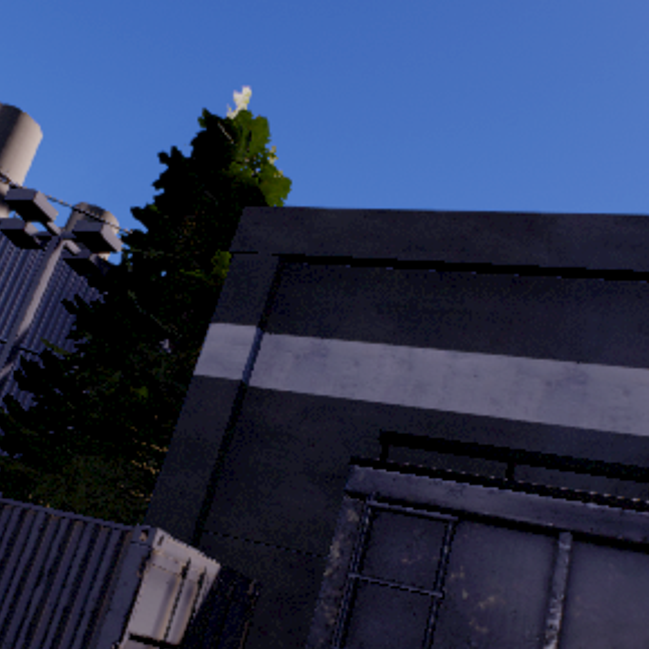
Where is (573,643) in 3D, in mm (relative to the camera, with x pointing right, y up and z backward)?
(1562, -2012, -4354)

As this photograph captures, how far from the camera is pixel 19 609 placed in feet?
19.5

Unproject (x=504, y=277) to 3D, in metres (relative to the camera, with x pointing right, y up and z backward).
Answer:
(2.84, 0.68, -11.77)

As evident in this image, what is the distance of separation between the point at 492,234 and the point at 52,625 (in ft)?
29.1

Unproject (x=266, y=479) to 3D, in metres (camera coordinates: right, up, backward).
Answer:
(-0.93, -2.48, -11.07)

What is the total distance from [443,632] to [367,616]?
1.73ft

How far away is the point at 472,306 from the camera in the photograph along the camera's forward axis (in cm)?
1165

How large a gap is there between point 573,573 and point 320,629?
174 centimetres

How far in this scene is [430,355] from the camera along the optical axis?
449 inches

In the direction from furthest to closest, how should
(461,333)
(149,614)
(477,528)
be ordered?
(461,333)
(149,614)
(477,528)

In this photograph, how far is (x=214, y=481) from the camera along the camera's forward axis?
36.6ft

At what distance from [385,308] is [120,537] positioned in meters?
6.99

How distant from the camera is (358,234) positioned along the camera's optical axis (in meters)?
12.7

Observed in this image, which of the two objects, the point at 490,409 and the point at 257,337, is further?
the point at 257,337

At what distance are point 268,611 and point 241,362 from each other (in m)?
4.12

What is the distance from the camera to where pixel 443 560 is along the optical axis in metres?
4.65

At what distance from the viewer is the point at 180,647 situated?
20.9 feet

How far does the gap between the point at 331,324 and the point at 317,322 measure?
0.25m

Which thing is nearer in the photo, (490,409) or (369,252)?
(490,409)

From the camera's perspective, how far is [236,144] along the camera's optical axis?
61.4 feet

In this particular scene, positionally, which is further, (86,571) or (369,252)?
(369,252)

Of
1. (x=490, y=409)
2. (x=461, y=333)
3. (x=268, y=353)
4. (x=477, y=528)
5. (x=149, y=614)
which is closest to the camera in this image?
(x=477, y=528)

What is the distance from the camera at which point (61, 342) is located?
18.1 metres
